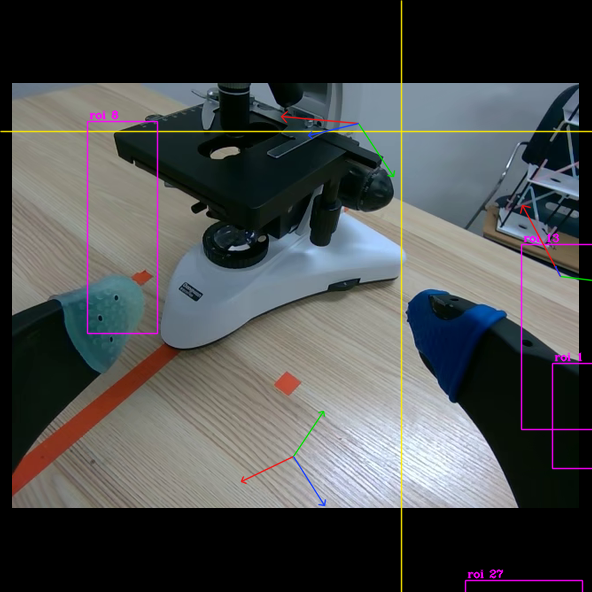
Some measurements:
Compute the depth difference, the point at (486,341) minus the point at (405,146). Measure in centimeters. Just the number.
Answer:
-121.6
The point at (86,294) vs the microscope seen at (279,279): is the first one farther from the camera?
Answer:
No.
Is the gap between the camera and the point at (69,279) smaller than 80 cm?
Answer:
Yes.
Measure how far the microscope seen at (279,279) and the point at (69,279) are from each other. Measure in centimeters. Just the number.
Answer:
24.5
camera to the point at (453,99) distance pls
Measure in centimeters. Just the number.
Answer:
115.4
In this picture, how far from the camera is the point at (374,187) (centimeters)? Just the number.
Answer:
34.8
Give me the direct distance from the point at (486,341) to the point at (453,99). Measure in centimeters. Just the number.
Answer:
134.5
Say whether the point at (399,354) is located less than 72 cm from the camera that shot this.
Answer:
Yes.
